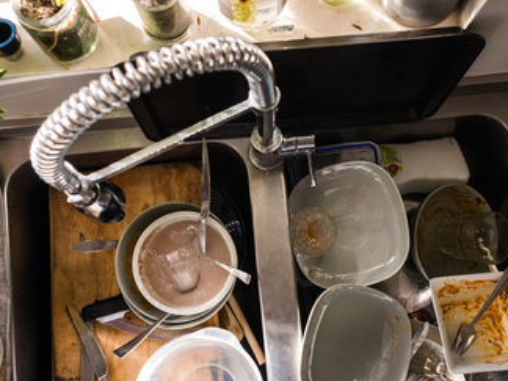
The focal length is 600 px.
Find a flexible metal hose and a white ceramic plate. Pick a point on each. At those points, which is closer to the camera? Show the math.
Flexible metal hose: at (134, 88), depth ≈ 54.0 cm
White ceramic plate: at (355, 224), depth ≈ 88.0 cm
Depths: 54.0 < 88.0
Answer: flexible metal hose
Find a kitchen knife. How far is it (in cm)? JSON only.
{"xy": [102, 378], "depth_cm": 83.5}
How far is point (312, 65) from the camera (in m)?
0.773
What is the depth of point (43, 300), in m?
0.909
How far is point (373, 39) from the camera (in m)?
0.741
